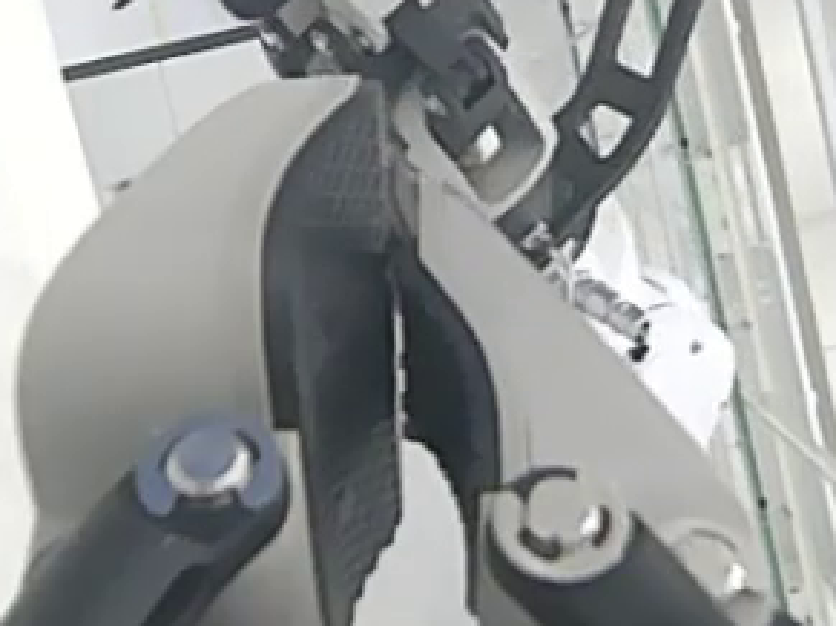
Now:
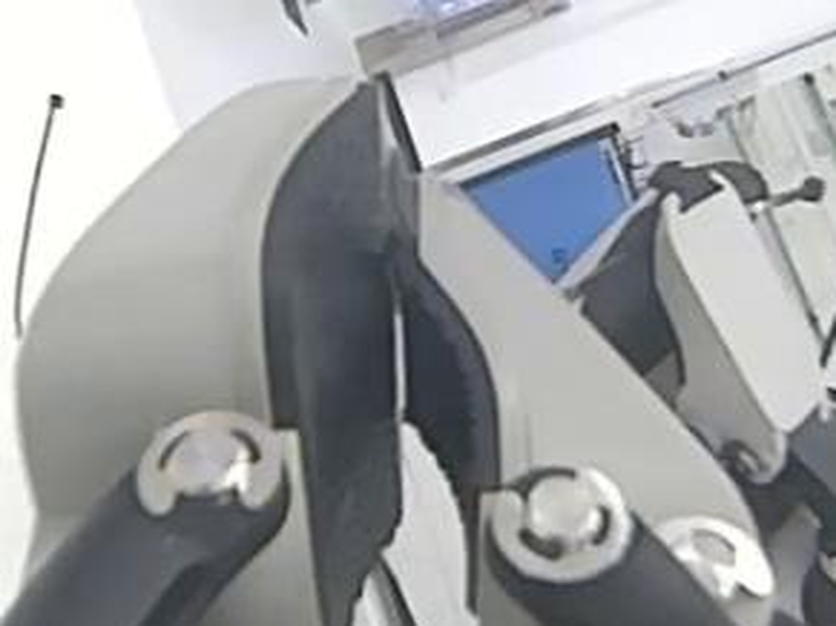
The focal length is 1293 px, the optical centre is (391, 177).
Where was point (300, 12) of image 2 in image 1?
out of view
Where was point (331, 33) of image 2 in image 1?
out of view
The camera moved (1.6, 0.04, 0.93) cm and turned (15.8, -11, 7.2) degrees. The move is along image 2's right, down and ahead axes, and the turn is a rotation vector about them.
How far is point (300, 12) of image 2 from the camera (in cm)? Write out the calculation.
Same point in image 1: out of view, so can't triangulate
Depth by eye: about 439.0 cm
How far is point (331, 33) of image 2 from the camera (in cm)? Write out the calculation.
Same point in image 1: out of view, so can't triangulate
Depth by eye: about 440.4 cm
